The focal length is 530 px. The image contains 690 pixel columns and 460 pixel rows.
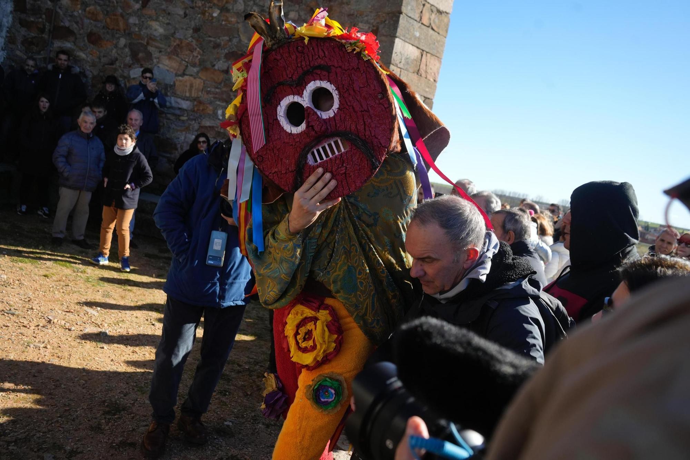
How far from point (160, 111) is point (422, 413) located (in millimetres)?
8023

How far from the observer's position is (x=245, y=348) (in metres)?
4.55

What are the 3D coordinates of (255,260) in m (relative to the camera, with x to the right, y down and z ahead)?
(-0.35, 0.12, 2.06)

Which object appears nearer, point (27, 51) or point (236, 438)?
point (236, 438)

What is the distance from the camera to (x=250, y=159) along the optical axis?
2072 mm

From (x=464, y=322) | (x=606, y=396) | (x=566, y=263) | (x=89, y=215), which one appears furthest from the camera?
(x=89, y=215)

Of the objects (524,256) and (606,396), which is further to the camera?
(524,256)

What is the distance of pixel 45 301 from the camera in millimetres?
4559

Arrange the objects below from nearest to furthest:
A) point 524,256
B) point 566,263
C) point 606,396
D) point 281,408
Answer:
point 606,396
point 281,408
point 524,256
point 566,263

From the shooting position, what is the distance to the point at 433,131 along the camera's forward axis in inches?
87.3

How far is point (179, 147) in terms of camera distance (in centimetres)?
809

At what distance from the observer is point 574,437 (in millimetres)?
446

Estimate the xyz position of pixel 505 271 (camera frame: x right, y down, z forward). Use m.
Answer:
(0.55, 0.14, 1.83)

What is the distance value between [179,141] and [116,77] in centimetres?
131

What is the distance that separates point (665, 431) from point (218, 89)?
26.3 feet

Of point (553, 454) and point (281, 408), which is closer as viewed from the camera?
point (553, 454)

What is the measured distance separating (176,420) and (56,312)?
6.04 ft

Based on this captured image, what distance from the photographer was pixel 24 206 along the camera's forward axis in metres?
7.34

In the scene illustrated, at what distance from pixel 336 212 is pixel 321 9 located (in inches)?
31.1

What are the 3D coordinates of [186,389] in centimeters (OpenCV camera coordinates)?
(-108, 109, 361)

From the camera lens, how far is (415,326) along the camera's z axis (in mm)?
855

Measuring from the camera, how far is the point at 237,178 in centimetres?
212

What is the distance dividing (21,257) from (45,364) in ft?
8.20
